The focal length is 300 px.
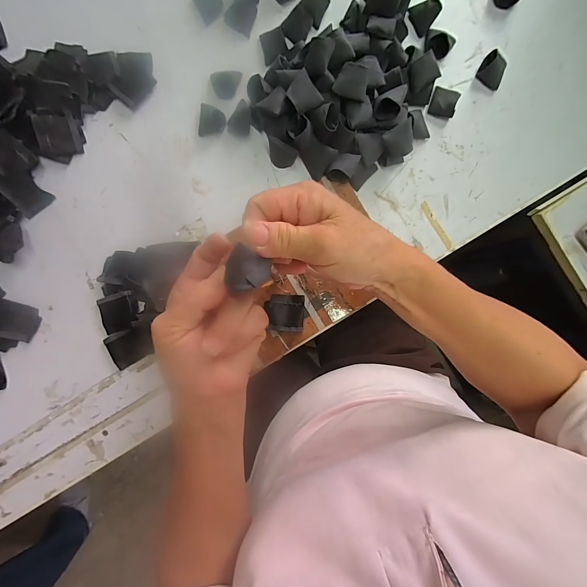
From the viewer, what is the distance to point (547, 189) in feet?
1.378

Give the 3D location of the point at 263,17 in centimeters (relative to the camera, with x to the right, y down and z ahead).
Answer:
(-4.3, -39.1, 41.9)

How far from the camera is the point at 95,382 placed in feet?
1.331

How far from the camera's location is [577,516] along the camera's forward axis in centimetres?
15.6

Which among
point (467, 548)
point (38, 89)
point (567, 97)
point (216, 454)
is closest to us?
point (467, 548)

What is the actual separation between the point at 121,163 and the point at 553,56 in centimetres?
64.0

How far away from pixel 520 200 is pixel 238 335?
453 mm

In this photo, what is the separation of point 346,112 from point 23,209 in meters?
0.449

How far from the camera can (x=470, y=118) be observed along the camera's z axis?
0.423 meters

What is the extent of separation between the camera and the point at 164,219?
1.342 feet

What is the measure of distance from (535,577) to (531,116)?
53.9 centimetres

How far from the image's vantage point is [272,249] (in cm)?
18.3

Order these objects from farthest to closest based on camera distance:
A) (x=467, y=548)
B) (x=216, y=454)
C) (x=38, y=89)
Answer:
(x=38, y=89) > (x=216, y=454) > (x=467, y=548)

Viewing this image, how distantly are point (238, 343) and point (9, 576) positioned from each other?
118.1 centimetres

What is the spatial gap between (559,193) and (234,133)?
0.471 meters

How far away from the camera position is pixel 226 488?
219 mm

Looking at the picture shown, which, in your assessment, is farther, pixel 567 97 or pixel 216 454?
pixel 567 97

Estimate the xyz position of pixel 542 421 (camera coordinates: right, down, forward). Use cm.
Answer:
(19.5, 10.0, 23.2)

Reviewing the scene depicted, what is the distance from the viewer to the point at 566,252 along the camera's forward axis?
0.416 meters

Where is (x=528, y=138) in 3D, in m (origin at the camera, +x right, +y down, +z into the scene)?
(0.341, -0.225, 0.428)

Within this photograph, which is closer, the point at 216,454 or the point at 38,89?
the point at 216,454

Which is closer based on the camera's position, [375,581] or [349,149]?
[375,581]

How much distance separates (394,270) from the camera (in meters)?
0.198
